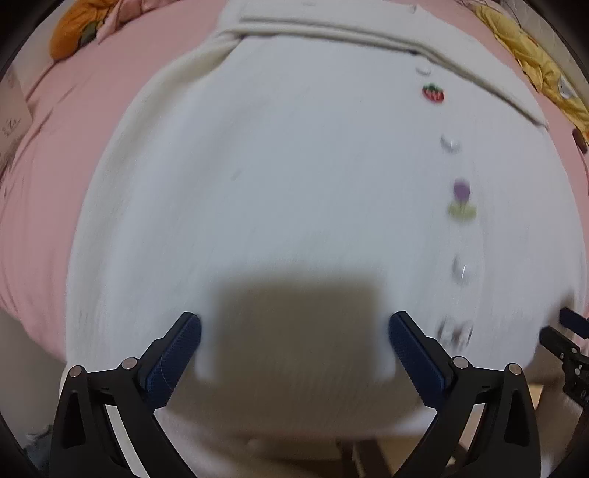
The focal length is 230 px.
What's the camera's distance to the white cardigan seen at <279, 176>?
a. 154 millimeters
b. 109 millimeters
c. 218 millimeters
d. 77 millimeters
b
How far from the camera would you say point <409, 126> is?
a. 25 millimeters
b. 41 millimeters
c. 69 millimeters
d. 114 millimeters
d
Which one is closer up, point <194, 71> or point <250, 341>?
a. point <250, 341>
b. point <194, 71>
a
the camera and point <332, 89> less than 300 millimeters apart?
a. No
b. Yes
b
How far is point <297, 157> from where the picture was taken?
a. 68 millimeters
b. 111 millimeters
b
